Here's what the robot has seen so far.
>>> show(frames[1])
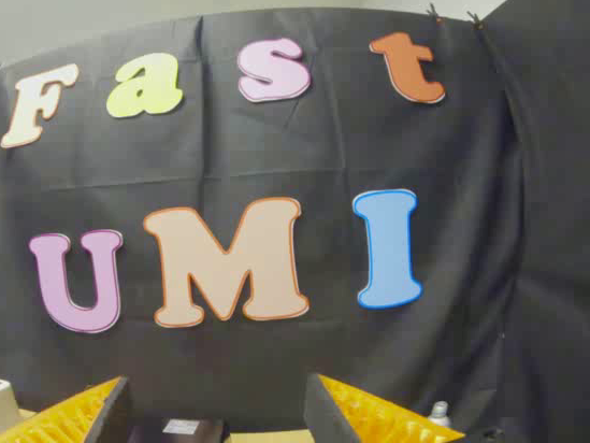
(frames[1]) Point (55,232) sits 0.747 meters from the camera.
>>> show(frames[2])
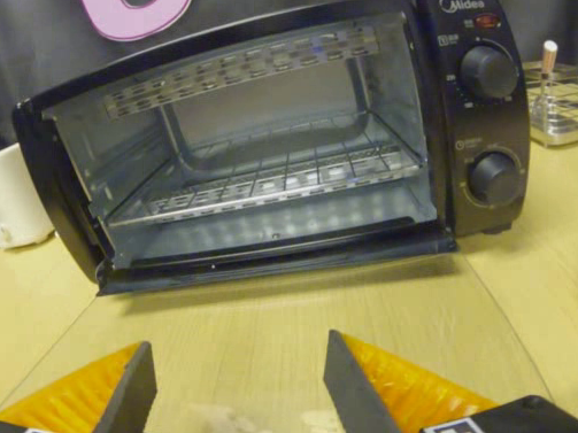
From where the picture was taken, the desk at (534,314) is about 0.187 meters away.
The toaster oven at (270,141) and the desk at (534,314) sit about 0.369 meters from each other.
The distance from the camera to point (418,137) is 0.243 meters.
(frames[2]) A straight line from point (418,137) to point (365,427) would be 0.209 meters long.
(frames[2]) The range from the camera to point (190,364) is 0.212 meters.
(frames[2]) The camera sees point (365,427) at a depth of 0.095 meters.
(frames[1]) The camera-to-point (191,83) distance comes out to 0.819 meters.
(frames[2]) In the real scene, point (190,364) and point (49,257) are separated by 0.321 meters, point to point.
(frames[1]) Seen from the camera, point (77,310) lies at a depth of 0.723 meters.
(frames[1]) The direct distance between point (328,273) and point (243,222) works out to 0.228 meters.
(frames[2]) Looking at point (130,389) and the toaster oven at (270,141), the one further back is the toaster oven at (270,141).
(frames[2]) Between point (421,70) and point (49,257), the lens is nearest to point (421,70).
